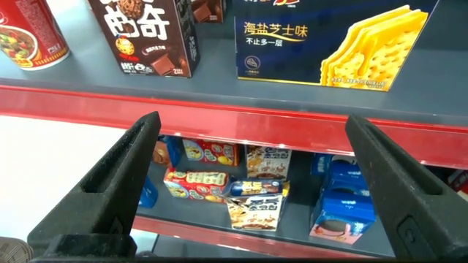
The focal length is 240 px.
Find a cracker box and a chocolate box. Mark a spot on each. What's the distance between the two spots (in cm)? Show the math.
Cracker box: pixel (333, 43), depth: about 21.3 cm
Chocolate box: pixel (147, 25), depth: about 23.4 cm
Gap in the image plane: about 17.7 cm
Depth gap = 23.4 - 21.3 = 2.1 cm
Total distance = sqrt(gap in the image plane^2 + depth gap^2) = sqrt(17.7^2 + 2.1^2) = 17.8 cm
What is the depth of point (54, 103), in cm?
29.0
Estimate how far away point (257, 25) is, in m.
0.21
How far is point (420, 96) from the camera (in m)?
0.23
